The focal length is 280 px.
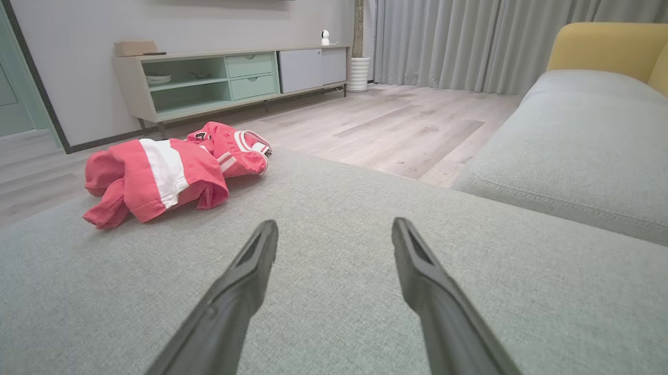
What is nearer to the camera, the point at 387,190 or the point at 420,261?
the point at 420,261

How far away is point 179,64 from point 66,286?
2133 mm

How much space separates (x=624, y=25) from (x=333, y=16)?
95.37 inches

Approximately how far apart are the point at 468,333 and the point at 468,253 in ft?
0.667

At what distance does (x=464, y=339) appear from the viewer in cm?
5.9

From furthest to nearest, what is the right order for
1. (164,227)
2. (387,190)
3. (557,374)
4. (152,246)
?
1. (387,190)
2. (164,227)
3. (152,246)
4. (557,374)

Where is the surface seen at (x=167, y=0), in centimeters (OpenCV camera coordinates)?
(-111.5, -125.1, 191.4)

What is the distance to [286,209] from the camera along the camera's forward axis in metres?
0.322

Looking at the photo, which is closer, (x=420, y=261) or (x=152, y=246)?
(x=420, y=261)

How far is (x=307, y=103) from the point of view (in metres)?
2.848

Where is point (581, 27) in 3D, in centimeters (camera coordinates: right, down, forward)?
(177.2, -114.9, 202.4)

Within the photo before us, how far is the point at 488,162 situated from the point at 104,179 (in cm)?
62.7

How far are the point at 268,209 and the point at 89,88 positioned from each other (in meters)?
2.104

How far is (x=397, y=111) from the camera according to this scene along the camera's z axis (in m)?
2.435

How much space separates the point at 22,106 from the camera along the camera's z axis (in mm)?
2294

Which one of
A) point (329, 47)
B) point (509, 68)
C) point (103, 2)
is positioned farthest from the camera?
point (509, 68)

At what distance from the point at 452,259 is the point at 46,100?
2.283 meters

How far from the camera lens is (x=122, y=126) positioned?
1912mm

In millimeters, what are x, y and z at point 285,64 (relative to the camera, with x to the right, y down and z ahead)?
(-391, -985, 2331)

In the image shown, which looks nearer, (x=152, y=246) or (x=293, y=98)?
(x=152, y=246)

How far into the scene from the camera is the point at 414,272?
0.266 ft

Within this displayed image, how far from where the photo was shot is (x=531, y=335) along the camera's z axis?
170mm

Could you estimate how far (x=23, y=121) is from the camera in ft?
7.592
